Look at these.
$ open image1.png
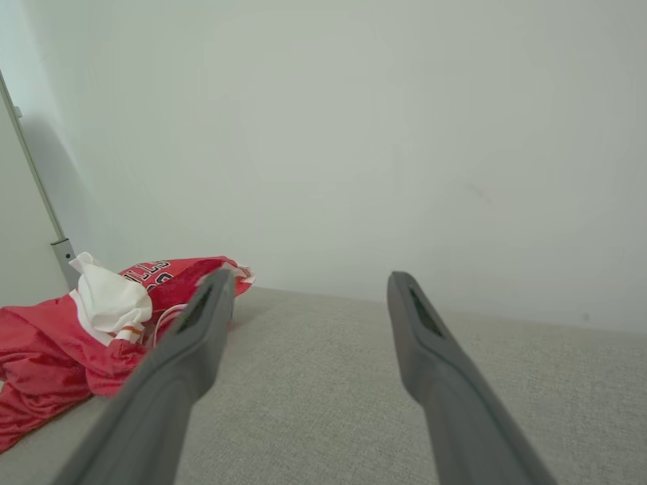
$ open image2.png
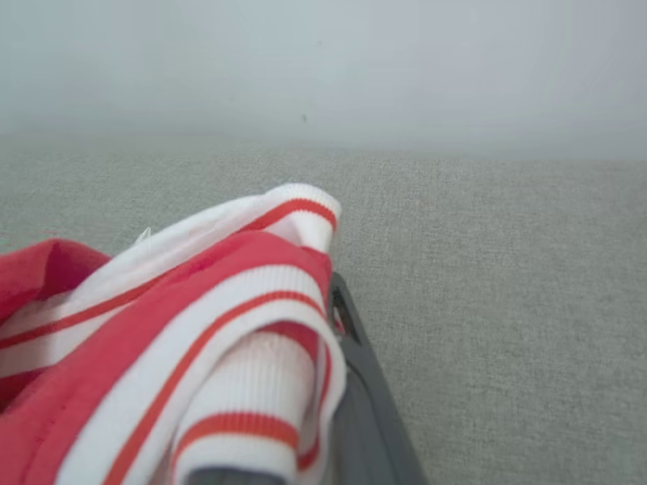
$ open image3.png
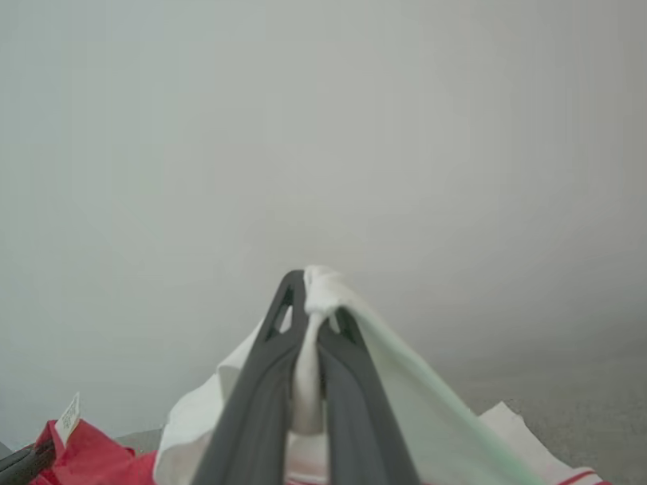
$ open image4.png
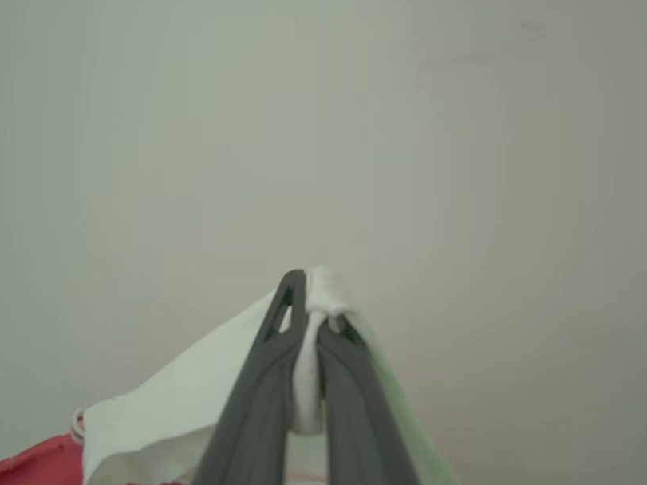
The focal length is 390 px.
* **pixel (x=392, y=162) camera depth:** 0.348 m
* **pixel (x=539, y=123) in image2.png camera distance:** 0.427 m
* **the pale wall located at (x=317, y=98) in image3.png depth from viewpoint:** 0.407 m
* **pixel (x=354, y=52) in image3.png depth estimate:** 0.373 m
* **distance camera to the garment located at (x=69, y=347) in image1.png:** 0.336 m
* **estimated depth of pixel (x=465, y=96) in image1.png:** 0.497 m
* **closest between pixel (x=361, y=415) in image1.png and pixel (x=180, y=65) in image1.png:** Pixel (x=361, y=415) in image1.png
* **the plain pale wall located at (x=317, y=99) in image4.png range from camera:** 0.348 m
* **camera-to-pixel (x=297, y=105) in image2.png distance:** 0.480 m
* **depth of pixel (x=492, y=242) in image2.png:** 0.219 m
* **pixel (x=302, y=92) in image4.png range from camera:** 0.348 m
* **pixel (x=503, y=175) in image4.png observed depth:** 0.326 m
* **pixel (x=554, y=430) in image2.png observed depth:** 0.152 m
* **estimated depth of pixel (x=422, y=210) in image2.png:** 0.240 m
